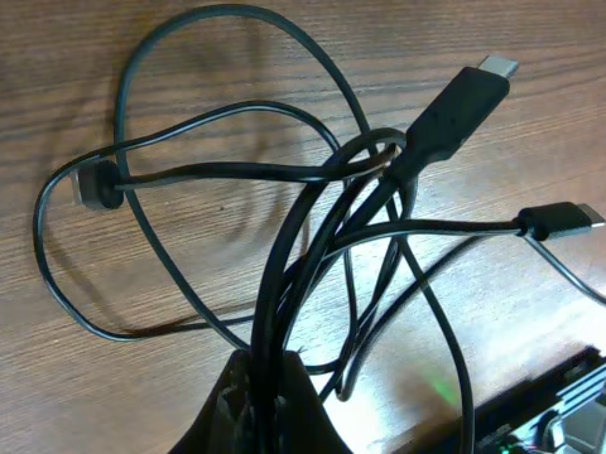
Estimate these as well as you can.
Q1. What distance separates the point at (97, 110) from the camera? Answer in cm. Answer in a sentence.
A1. I'd say 15.4 cm.

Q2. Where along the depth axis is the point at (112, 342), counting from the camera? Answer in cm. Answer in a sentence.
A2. I'd say 19.4 cm.

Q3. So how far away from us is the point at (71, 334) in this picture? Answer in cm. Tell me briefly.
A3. Depth: 18.2 cm.

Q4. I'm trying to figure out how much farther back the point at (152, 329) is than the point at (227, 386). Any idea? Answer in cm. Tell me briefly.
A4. Roughly 12.8 cm.

